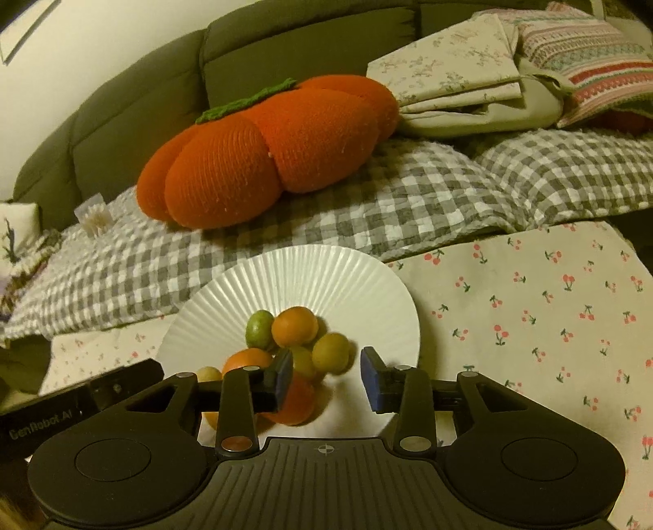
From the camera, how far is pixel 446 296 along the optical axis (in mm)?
240

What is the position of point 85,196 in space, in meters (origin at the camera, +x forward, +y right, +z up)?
(0.782, -0.843, 0.298)

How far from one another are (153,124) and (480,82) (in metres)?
0.81

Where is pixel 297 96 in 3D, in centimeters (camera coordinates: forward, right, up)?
(27.8, -3.2, 19.6)

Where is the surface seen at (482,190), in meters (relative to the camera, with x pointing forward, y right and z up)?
(0.280, 0.162, 0.096)

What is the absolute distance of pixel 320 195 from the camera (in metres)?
0.32

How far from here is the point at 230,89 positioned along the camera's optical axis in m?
0.65

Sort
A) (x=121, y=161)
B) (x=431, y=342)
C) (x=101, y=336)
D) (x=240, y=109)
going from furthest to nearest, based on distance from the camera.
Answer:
(x=121, y=161)
(x=101, y=336)
(x=240, y=109)
(x=431, y=342)

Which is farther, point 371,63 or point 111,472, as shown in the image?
point 371,63

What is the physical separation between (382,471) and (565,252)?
10.77 inches

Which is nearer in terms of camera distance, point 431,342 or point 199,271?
point 431,342

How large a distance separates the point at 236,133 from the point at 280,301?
0.562ft

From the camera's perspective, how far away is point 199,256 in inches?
12.52

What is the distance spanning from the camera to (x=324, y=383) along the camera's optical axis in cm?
20.5

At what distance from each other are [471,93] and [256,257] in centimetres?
36.8

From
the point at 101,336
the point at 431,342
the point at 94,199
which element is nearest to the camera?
the point at 431,342

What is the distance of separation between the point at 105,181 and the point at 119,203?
224mm

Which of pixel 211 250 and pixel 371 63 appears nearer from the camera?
pixel 211 250

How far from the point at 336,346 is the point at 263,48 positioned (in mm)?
765

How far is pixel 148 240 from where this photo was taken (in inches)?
13.94

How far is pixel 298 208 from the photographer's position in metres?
0.32

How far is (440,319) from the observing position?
0.23 meters

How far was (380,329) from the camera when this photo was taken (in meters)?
0.21
